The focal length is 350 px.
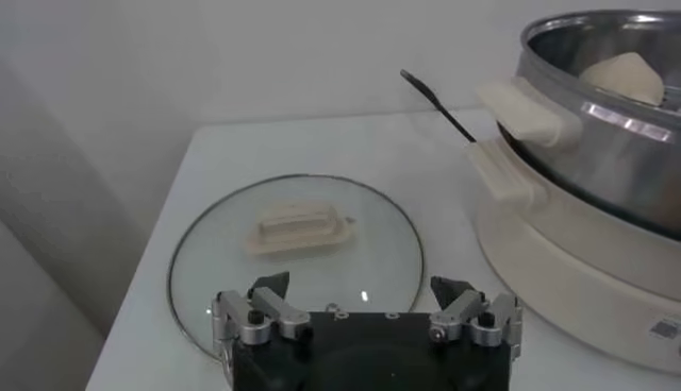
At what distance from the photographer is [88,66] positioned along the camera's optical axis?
53.2 cm

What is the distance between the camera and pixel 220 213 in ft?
1.451

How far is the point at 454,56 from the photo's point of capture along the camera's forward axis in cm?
59.5

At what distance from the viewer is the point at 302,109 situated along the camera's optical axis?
0.620m

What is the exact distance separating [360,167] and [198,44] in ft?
1.024

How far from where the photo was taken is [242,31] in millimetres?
529

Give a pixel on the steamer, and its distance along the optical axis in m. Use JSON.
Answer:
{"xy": [596, 138], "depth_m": 0.230}

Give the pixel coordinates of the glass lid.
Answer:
(296, 254)

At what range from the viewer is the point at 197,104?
59.0 centimetres

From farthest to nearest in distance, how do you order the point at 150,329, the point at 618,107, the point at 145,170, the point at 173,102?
the point at 145,170
the point at 173,102
the point at 150,329
the point at 618,107

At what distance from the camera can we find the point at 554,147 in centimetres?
25.6

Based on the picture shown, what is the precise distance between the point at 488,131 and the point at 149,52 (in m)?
0.574

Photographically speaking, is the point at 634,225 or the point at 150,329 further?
the point at 150,329

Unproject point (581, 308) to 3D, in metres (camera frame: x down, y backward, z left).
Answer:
(0.093, -0.288, -0.199)

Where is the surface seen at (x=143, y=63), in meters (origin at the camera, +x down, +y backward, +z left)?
(-0.208, -0.540, 0.310)

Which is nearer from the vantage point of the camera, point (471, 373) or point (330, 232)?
point (471, 373)

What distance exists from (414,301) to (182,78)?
49.2 cm

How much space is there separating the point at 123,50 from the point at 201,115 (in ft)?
0.467

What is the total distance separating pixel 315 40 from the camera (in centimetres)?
55.0
